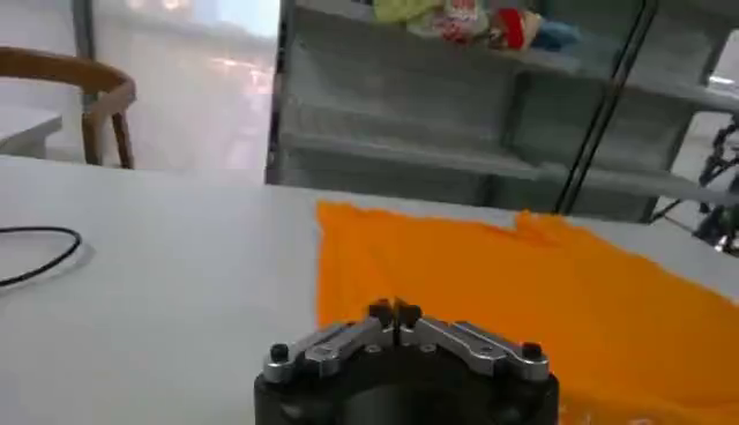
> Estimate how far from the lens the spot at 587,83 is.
120 centimeters
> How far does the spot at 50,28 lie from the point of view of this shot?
135 centimeters
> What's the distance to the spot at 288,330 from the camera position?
30 centimeters
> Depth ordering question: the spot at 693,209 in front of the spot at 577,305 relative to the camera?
nope
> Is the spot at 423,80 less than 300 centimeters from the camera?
yep
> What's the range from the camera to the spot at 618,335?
39 centimeters
